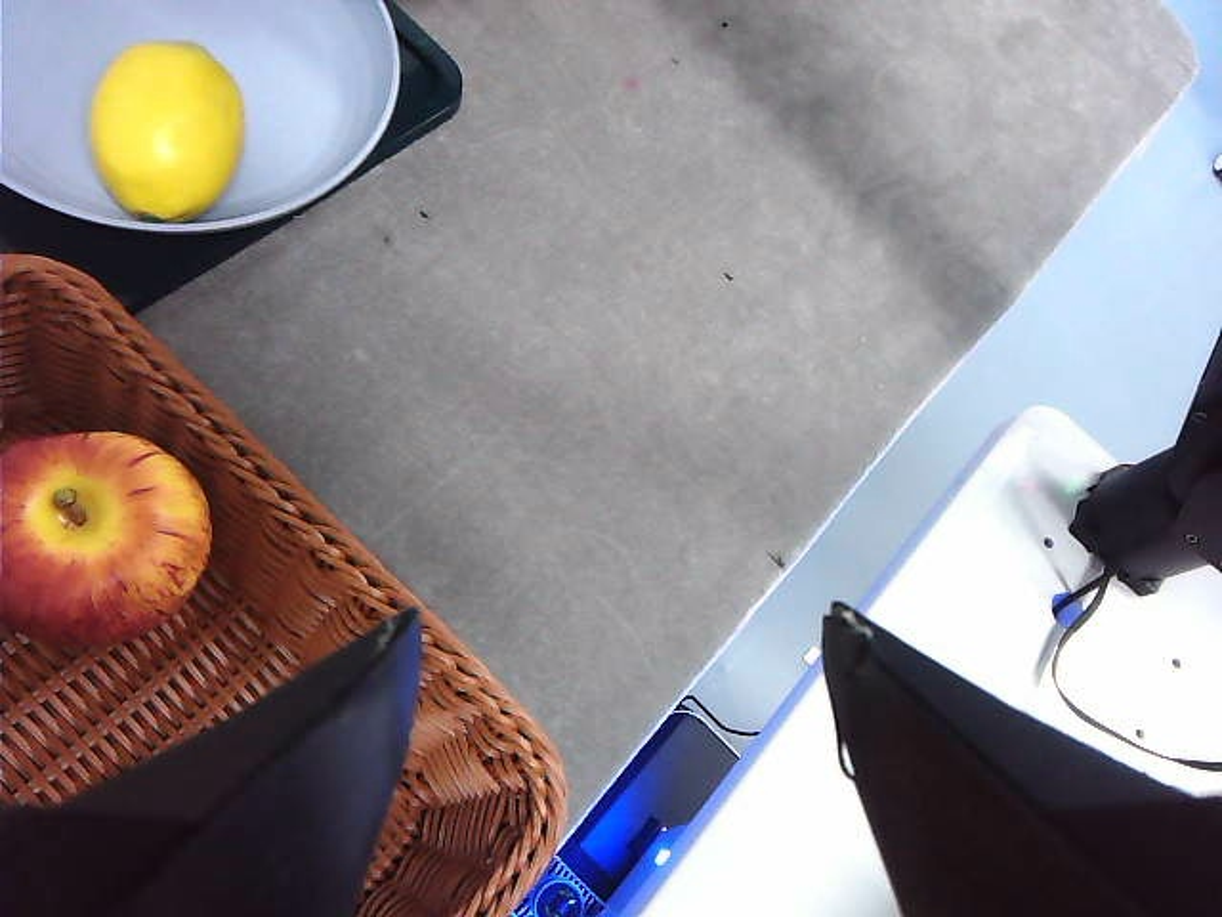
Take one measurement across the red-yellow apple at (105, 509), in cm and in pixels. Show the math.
Real span ≈ 6.9 cm
Edge pixels: (105, 432), (105, 642)
Span in the image = 642 − 432 = 210 px
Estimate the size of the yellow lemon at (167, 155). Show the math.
Real span ≈ 7.4 cm
Edge pixels: (167, 42), (167, 220)
Span in the image = 220 − 42 = 178 px
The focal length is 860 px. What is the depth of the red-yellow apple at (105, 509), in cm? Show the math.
Distance from the camera = focal length × real span / span in the image = 860 × 6.9 / 210 = 28.3 cm
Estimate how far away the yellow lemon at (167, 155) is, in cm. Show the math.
Distance from the camera = focal length × real span / span in the image = 860 × 7.4 / 178 = 35.8 cm
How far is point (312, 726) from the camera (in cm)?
9.3
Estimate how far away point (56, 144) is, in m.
0.388
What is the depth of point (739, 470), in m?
0.445
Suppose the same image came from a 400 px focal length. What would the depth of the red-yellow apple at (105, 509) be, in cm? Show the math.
Distance from the camera = focal length × real span / span in the image = 400 × 6.9 / 210 = 13.1 cm
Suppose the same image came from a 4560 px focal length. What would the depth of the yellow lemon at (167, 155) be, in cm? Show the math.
Distance from the camera = focal length × real span / span in the image = 4560 × 7.4 / 178 = 189.6 cm
